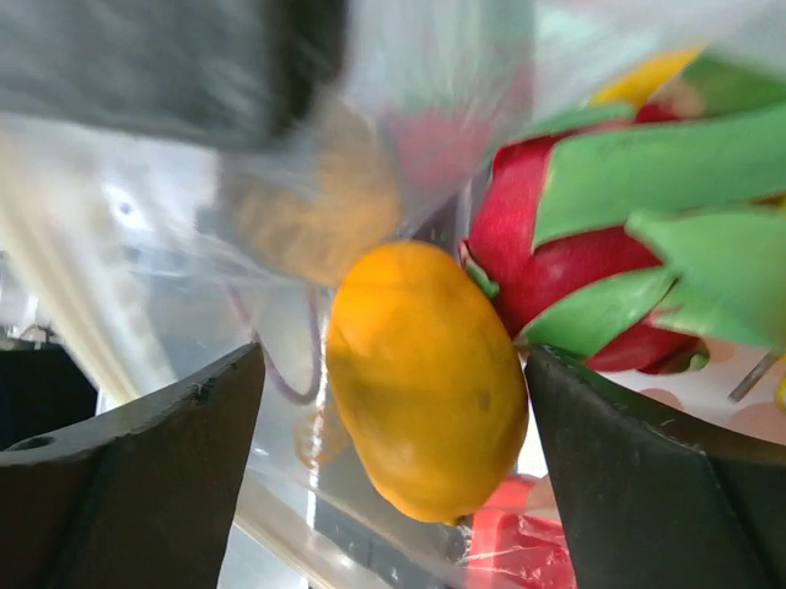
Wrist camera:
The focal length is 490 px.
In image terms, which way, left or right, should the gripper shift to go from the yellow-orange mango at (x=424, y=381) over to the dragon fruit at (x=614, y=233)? right
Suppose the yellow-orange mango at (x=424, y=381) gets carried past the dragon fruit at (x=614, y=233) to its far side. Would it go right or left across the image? right
